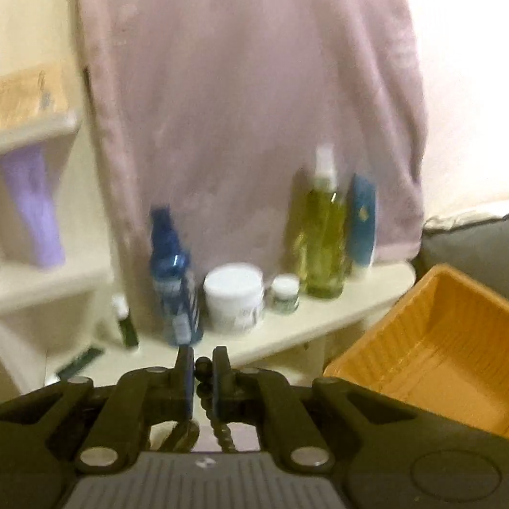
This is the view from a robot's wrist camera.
The real-world width of the white jar seen at (234, 290) is close to 2.3 inches.
The orange tray lies at roughly 14.0 inches from the camera.
Taking depth into account, the pink towel seen at (223, 68) and the blue spray bottle seen at (169, 262) are 7.5 inches apart.
In the comparison between the blue spray bottle seen at (169, 262) and the yellow-green bottle seen at (322, 268), the closer to the camera is the blue spray bottle.
